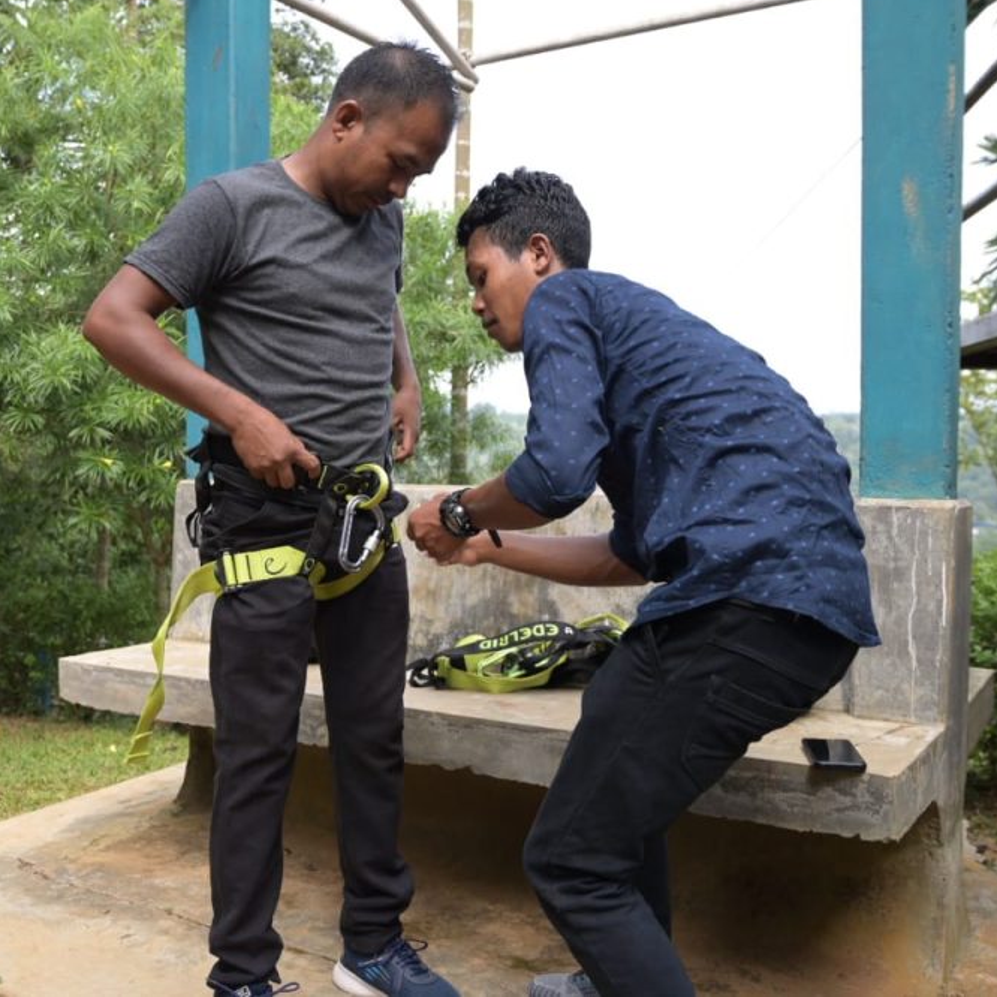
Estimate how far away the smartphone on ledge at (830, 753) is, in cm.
254.1
